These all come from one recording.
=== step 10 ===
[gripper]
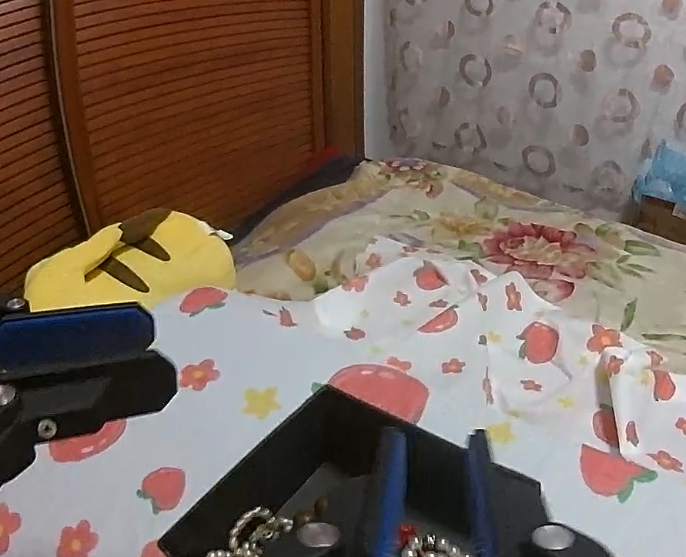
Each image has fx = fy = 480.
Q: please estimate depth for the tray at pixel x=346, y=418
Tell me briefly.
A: About 24.9 centimetres.
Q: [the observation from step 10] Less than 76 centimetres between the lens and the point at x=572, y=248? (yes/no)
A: No.
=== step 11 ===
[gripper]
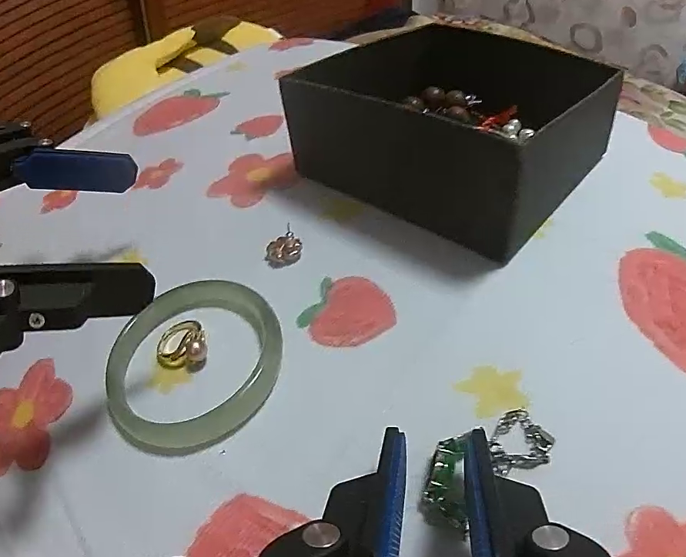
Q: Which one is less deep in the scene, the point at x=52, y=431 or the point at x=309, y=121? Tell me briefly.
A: Should be the point at x=52, y=431.
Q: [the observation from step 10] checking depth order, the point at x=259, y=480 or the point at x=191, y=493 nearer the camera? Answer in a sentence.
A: The point at x=259, y=480 is closer.
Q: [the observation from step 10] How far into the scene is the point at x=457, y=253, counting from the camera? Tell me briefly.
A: About 105.8 centimetres.
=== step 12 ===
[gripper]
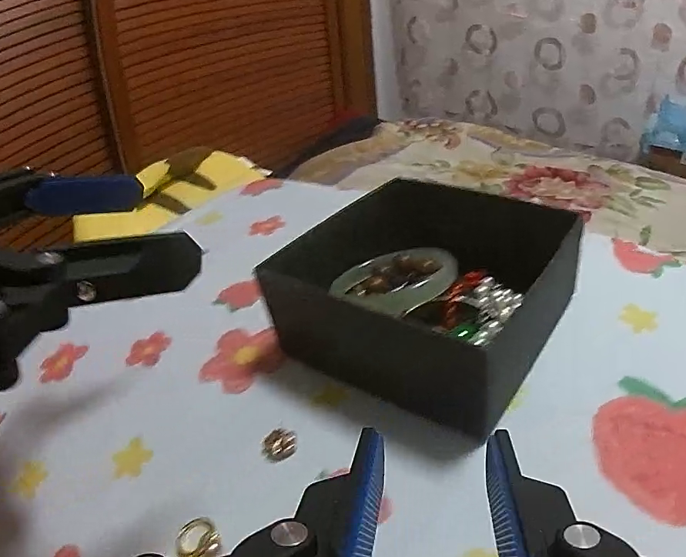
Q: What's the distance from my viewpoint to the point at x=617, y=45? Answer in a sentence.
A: I'd estimate 155.0 centimetres.
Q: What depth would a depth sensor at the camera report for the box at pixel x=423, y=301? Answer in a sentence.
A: Its depth is about 23.1 centimetres.
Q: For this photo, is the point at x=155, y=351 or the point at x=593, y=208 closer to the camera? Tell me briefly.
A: Should be the point at x=155, y=351.
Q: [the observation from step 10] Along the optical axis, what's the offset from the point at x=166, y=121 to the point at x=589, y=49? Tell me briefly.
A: 61.9 centimetres behind.
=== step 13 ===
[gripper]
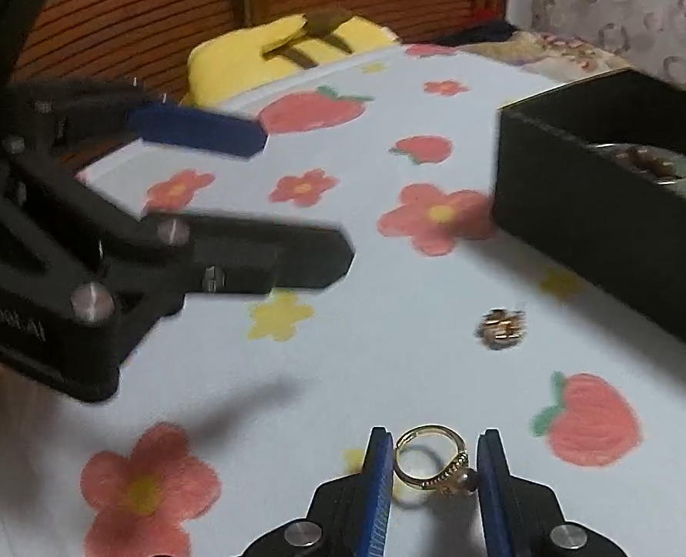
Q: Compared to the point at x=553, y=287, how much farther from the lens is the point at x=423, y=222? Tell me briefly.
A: 4.0 centimetres more distance.
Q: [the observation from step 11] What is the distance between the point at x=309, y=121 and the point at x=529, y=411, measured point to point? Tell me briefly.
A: Looks like 16.0 centimetres.
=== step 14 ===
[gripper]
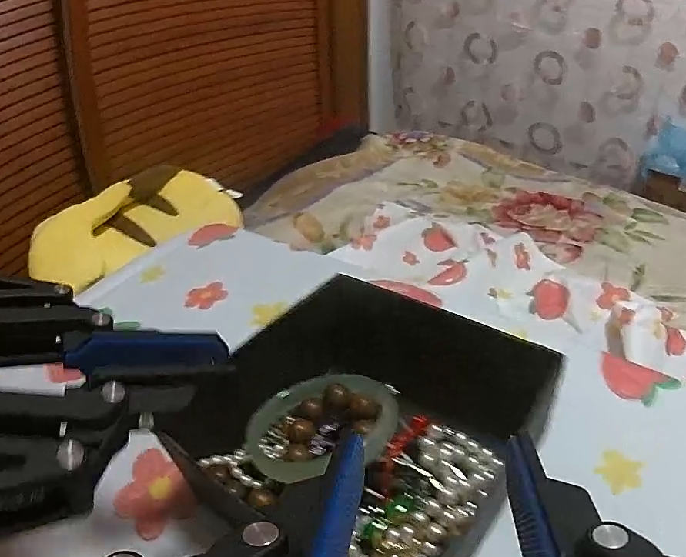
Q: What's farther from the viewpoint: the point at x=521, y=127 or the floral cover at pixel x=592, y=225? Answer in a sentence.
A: The point at x=521, y=127 lies farther out.
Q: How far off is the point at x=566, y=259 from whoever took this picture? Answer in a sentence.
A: I'd say 87.7 centimetres.
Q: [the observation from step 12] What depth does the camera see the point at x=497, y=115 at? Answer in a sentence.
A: Its depth is about 204.5 centimetres.
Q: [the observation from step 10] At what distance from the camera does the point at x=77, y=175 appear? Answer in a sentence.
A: The point at x=77, y=175 sits about 78.7 centimetres away.
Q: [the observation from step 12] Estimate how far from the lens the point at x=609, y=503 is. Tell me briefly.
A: Estimated at 14.9 centimetres.
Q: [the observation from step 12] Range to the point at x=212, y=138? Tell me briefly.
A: Somewhere near 105.6 centimetres.
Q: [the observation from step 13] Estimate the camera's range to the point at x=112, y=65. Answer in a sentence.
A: The camera is 71.7 centimetres from the point at x=112, y=65.
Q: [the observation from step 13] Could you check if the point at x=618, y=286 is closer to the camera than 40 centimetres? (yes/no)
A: Yes.
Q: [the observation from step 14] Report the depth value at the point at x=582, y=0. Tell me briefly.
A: 148.2 centimetres, roughly.
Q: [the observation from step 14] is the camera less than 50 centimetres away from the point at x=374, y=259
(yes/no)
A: No.
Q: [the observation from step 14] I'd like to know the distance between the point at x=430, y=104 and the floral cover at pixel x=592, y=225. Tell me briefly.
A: Looks like 136.7 centimetres.
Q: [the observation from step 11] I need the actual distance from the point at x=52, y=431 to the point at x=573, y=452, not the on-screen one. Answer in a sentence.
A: It's about 18.9 centimetres.
